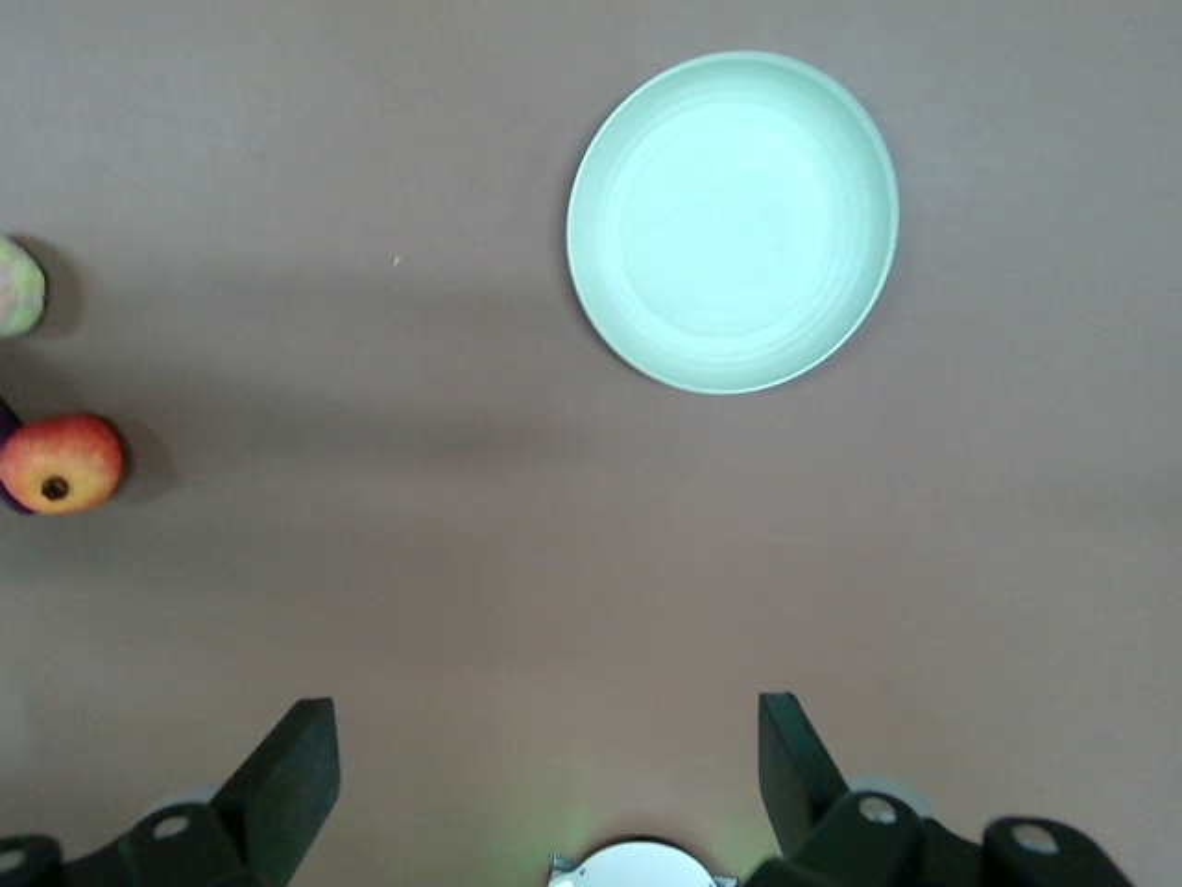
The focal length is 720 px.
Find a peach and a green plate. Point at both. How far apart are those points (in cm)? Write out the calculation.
Peach: at (15, 287), depth ≈ 51.2 cm
Green plate: at (734, 222), depth ≈ 50.5 cm
Offset across the image ≈ 51.9 cm
Depth offset = 51.2 - 50.5 = 0.7 cm
Total distance = √(offset across the image² + depth offset²) = √(51.9² + 0.7²) = 51.9 cm
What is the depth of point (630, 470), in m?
0.570
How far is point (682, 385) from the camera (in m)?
0.525
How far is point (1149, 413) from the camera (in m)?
0.533
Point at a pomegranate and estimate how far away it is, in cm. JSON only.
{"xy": [61, 462], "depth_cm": 52.2}
